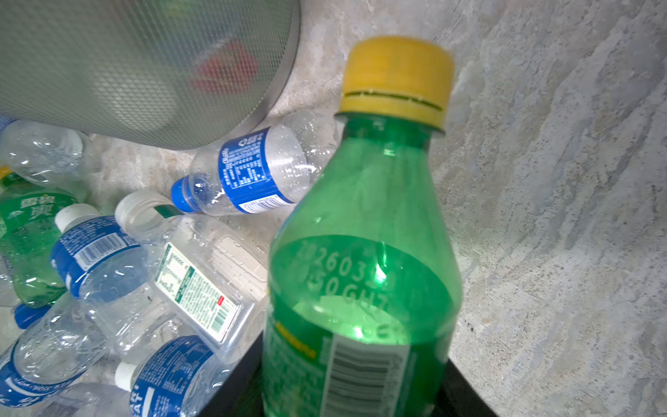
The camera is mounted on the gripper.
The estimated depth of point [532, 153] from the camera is 0.16 meters.
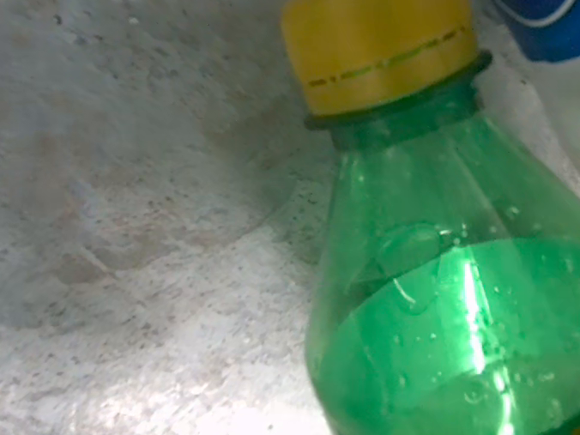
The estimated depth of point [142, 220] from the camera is 0.13 meters.
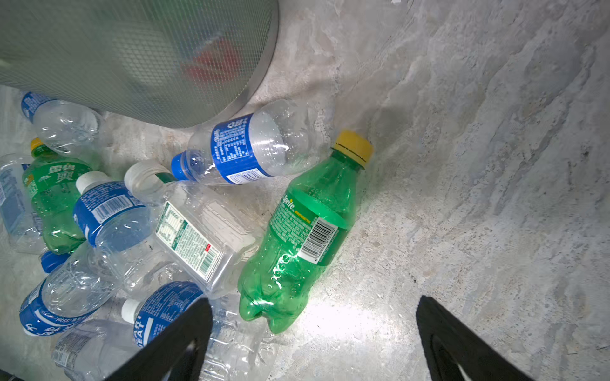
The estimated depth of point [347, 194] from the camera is 0.16 meters.
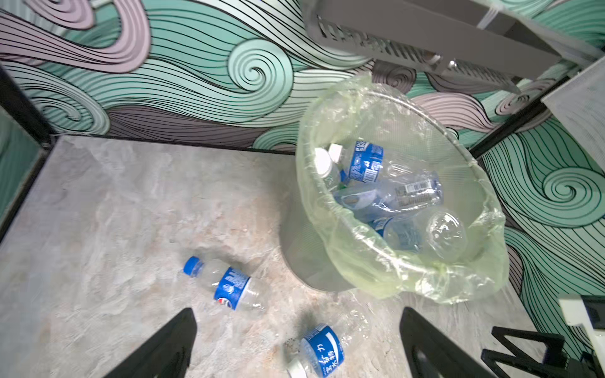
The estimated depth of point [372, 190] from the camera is 0.33 meters.
